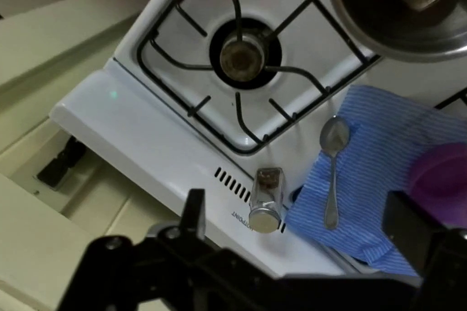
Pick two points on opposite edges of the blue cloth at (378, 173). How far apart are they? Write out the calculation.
Actual span ≈ 25.4 cm
Edge pixels: (347, 254), (407, 99)
Span in pixels = √((407 − 347)² + (254 − 99)²) = 166 px
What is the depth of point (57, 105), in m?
0.420
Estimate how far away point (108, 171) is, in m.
0.527
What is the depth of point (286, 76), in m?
0.450
